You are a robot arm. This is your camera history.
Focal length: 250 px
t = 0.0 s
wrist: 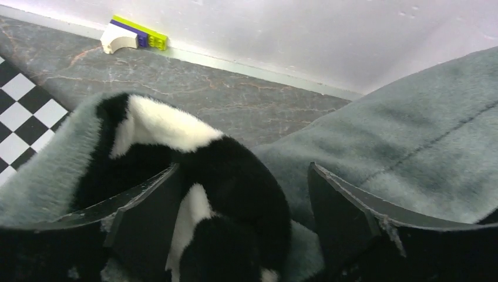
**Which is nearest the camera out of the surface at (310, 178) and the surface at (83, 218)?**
The surface at (83, 218) is nearer.

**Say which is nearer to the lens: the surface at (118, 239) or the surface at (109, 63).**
The surface at (118, 239) is the nearer one.

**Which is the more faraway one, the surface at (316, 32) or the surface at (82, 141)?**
It's the surface at (316, 32).

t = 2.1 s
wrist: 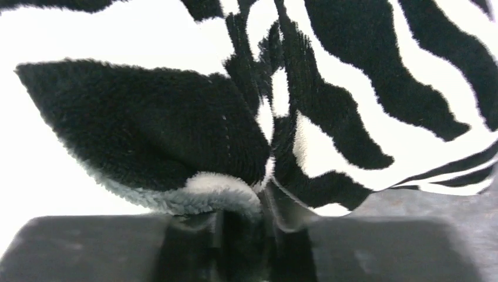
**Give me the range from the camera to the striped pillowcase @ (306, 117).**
It's about 129mm away.

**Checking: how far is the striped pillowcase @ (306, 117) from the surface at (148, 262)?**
110mm

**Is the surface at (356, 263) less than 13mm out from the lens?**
No.

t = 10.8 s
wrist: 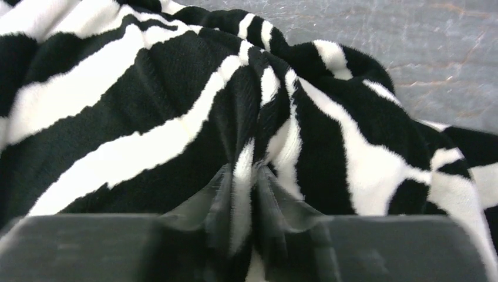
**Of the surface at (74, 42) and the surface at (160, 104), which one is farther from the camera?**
The surface at (74, 42) is further away.

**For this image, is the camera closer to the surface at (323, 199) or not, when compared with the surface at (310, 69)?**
Yes.

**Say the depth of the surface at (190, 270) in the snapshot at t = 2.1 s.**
About 48mm from the camera.

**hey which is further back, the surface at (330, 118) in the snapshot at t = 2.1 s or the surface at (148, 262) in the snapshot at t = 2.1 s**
The surface at (330, 118) in the snapshot at t = 2.1 s is deeper.

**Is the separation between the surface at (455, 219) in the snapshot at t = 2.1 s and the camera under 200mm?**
No.

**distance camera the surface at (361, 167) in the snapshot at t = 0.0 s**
It's 168mm away.

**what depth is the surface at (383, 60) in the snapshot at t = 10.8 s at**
Roughly 295mm.

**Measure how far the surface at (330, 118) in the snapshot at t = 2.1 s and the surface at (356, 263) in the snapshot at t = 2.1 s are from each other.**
About 114mm.

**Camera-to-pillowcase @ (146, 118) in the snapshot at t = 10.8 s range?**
The camera is 142mm from the pillowcase @ (146, 118) in the snapshot at t = 10.8 s.

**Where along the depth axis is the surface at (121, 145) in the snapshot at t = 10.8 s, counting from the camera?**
About 138mm from the camera.

